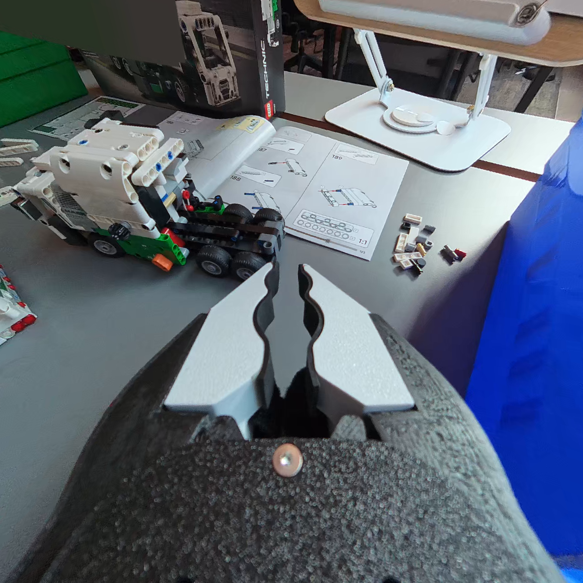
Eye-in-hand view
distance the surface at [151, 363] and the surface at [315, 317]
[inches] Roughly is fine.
~2 in
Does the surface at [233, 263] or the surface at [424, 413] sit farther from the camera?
The surface at [233, 263]
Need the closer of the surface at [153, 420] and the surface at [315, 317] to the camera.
The surface at [153, 420]
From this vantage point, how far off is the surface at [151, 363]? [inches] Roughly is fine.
~3 in
